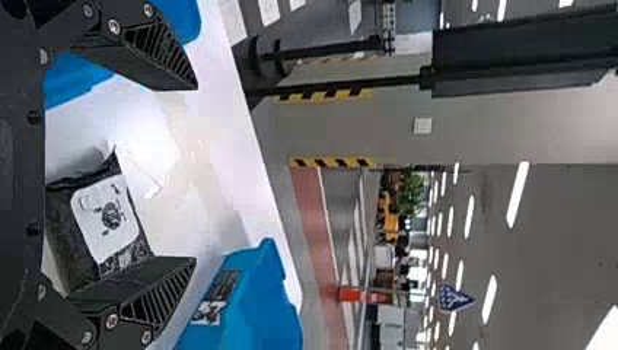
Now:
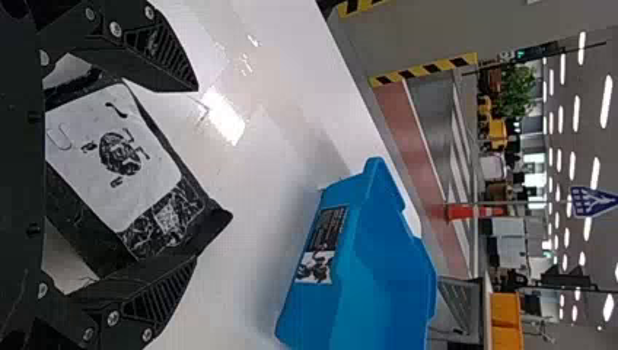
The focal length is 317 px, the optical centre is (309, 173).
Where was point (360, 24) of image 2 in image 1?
[289, 112]
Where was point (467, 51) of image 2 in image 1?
[368, 155]
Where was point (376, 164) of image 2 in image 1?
[269, 242]
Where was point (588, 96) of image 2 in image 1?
[458, 209]
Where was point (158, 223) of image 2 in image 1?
[119, 262]
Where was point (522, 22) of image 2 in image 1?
[410, 145]
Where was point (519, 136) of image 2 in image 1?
[408, 232]
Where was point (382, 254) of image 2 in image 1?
[263, 315]
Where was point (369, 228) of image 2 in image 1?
[256, 291]
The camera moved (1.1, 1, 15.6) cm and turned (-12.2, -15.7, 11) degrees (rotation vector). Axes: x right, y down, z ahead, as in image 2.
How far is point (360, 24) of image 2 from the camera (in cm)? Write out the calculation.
Match in image 1: (289, 112)
Lens distortion: small
Without the rotation = (289, 112) rotated by (12.2, 15.7, -11) degrees = (359, 33)
Parallax in y = 33 - 24 = 9 px, too small to triangulate
Estimated depth ≈ 224.0 cm
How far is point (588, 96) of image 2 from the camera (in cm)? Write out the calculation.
Match in image 1: (458, 209)
Lens distortion: small
Without the rotation = (458, 209) rotated by (12.2, 15.7, -11) degrees = (583, 97)
Parallax in x = 583 - 588 = -5 px, too small to triangulate
Estimated depth ≈ 562.4 cm
